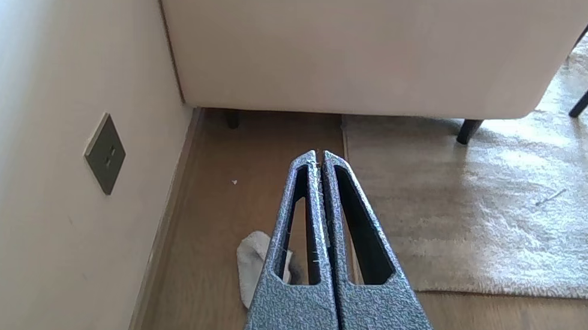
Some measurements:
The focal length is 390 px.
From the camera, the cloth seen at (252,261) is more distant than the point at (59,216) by 35.4 cm.
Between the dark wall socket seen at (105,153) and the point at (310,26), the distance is 46.4 cm.
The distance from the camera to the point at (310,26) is 78.8 cm.
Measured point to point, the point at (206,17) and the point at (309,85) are 26.1 cm apart.
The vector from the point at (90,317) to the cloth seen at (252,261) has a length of 33.1 cm.
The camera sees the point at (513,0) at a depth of 75.1 cm.
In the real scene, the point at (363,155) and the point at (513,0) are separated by 46.8 cm, point to point.
